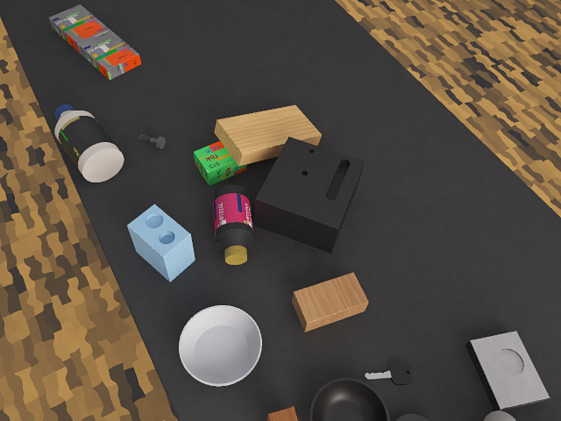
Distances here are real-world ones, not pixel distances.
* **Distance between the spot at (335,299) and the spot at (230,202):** 19.6 cm
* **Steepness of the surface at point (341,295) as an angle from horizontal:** 0 deg
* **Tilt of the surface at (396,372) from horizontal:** 0 deg
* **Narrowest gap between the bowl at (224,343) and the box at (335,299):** 5.9 cm
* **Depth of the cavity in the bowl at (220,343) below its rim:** 2.6 cm
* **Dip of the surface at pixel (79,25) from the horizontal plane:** 0 deg
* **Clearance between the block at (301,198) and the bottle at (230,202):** 0.5 cm
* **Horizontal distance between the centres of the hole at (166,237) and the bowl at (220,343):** 14.7 cm
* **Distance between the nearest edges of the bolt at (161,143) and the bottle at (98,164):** 4.8 cm
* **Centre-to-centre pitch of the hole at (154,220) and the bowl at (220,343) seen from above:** 17.8 cm
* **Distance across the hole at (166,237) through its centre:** 2.1 cm
